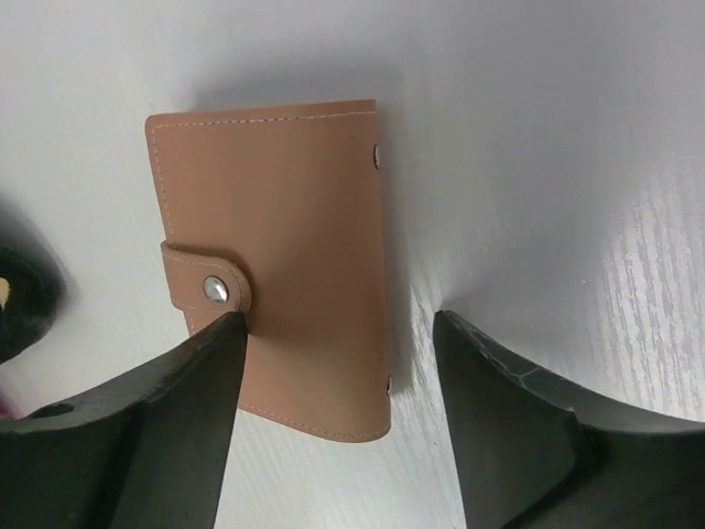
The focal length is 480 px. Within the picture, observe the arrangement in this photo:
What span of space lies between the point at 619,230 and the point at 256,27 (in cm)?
11.9

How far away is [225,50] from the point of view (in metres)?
0.15

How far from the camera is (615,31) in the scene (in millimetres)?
112

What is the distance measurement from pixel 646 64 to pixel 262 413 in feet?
0.49

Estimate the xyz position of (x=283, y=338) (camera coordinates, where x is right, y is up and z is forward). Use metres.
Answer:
(-0.022, -0.023, 0.148)

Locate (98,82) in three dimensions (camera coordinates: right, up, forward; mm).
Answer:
(-94, 67, 172)

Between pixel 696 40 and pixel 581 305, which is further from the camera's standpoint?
pixel 581 305

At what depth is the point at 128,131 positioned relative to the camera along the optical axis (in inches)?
6.89

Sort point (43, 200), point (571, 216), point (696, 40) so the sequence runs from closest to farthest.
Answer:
point (696, 40), point (571, 216), point (43, 200)

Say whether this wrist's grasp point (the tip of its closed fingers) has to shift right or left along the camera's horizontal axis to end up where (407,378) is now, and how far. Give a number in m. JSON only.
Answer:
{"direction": "right", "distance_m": 0.023}

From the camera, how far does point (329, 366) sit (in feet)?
0.48

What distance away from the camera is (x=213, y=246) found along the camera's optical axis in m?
0.15

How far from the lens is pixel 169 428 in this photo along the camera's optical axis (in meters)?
0.08

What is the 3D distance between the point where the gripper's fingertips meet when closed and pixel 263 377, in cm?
3.3

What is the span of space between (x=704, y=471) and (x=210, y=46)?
0.524 ft

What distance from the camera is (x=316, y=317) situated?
5.52 inches

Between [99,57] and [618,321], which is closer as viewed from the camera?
[618,321]

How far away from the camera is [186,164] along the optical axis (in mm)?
142

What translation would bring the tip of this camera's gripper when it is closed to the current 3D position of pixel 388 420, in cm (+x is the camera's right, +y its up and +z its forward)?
(1.6, -3.4, 0.6)

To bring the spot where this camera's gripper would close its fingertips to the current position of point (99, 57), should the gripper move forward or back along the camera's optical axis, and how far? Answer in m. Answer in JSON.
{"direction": "forward", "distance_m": 0.019}

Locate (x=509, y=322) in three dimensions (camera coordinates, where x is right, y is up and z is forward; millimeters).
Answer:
(47, -18, 145)

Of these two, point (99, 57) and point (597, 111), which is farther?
point (99, 57)

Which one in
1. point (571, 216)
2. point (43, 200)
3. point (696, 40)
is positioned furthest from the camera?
point (43, 200)

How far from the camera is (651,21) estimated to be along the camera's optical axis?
10.9cm

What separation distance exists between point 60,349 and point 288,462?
132 mm

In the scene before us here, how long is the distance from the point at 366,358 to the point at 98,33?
0.15 meters

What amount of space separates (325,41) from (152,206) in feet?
0.30
